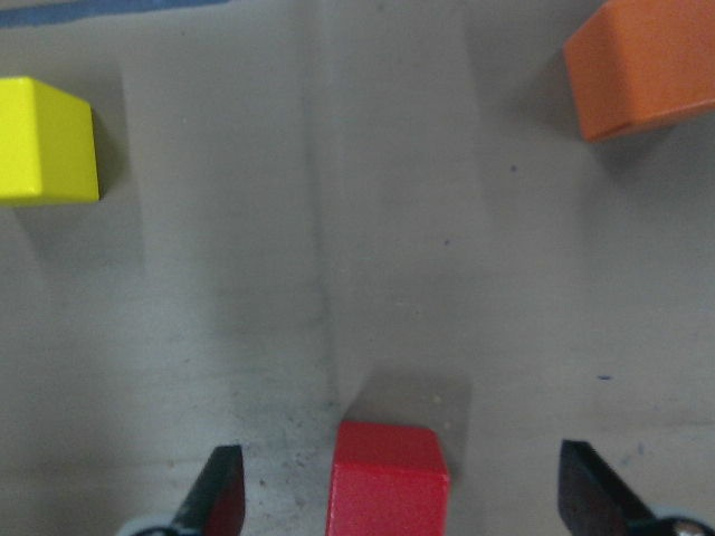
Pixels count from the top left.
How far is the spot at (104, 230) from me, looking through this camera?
26.4 cm.
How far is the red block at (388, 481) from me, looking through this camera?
21.9 cm.
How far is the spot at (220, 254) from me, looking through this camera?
26.2 cm.
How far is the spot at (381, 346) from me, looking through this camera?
26.3 cm.
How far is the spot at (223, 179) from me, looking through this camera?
25.9 cm.
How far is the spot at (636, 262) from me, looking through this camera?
25.5 cm.
